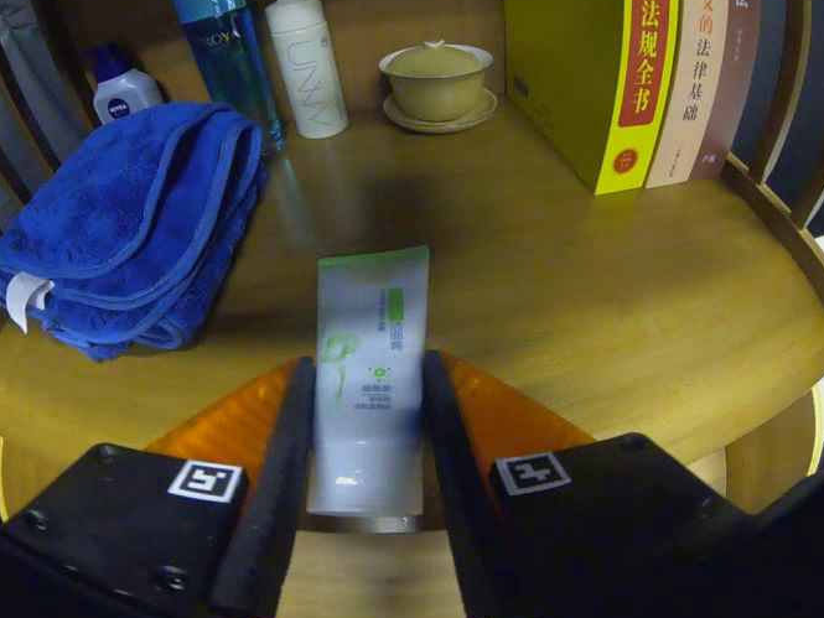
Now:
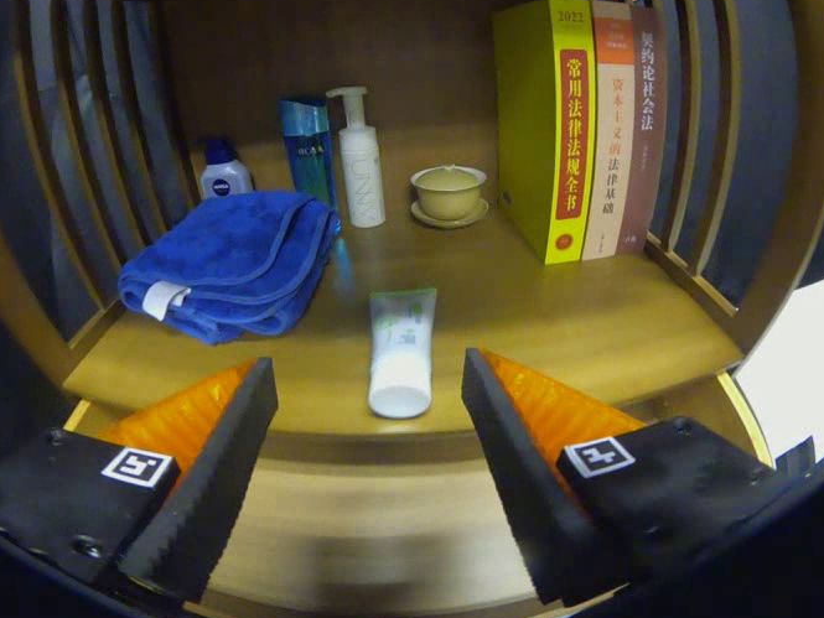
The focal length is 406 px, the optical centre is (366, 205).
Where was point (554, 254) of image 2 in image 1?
[609, 179]
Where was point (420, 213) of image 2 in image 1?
[397, 113]
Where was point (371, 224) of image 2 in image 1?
[327, 133]
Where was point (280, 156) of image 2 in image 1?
[188, 53]
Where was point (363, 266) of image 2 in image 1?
[322, 203]
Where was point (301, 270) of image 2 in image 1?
[197, 236]
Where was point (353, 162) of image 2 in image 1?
[290, 47]
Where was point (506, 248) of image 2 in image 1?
[532, 167]
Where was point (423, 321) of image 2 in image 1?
[408, 333]
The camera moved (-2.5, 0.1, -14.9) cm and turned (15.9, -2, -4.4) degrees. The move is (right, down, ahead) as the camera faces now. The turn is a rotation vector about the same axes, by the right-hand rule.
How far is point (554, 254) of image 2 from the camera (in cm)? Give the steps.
In image 1: (609, 179)
Lens distortion: too large to triangulate
Estimated depth ~ 34.9 cm
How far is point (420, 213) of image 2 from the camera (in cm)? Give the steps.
In image 1: (397, 113)
Lens distortion: too large to triangulate
Estimated depth ~ 45.6 cm
